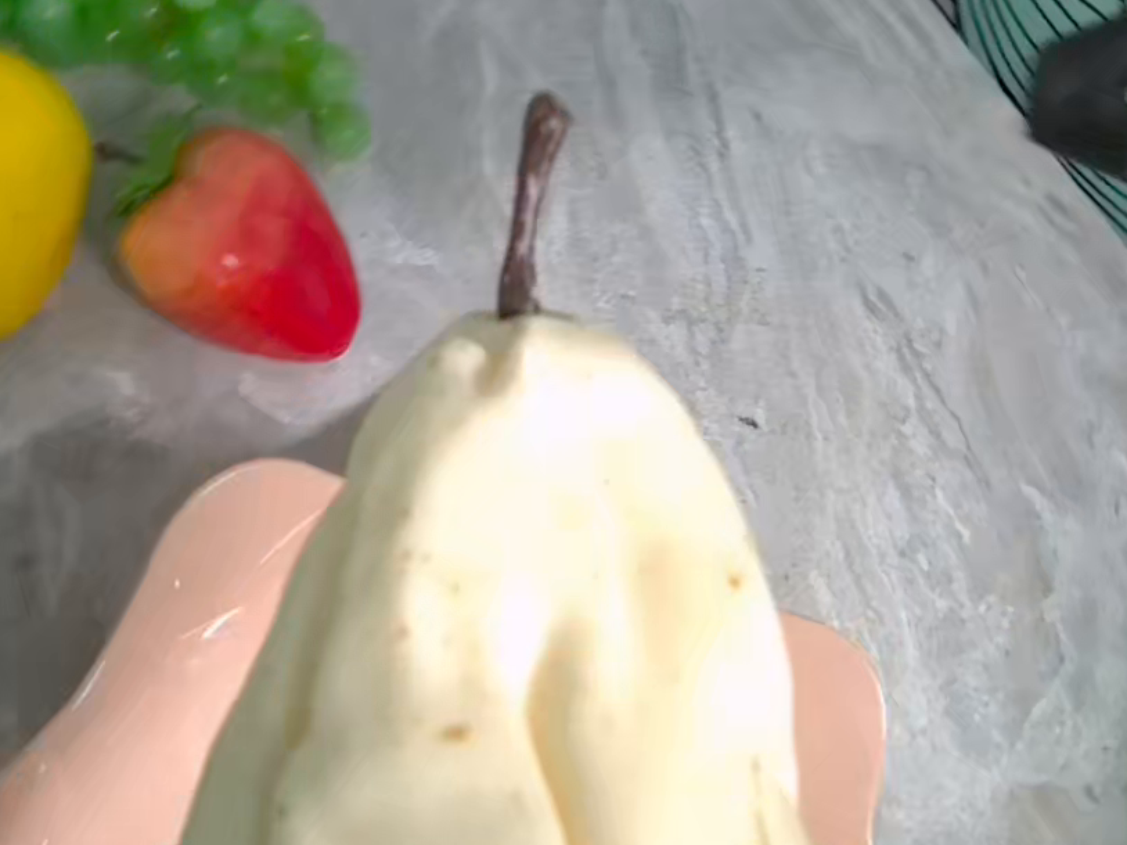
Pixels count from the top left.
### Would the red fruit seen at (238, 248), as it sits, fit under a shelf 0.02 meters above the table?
no

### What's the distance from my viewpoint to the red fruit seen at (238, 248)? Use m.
0.260 meters

